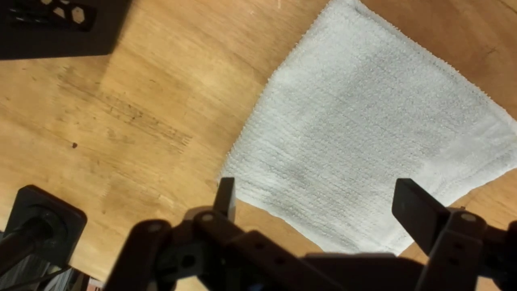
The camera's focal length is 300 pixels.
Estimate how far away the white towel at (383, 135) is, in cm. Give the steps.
Physical span: about 20.6 cm
Edges: (310, 239), (438, 58)
Span in the image = sqrt((438 - 310)^2 + (239 - 58)^2) = 222 px
Distance from the camera = focal length * physical span / span in the image = 300 * 20.6 / 222 = 27.8 cm
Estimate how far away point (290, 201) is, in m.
0.303
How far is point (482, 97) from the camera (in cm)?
24.4
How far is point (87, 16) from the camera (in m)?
0.224
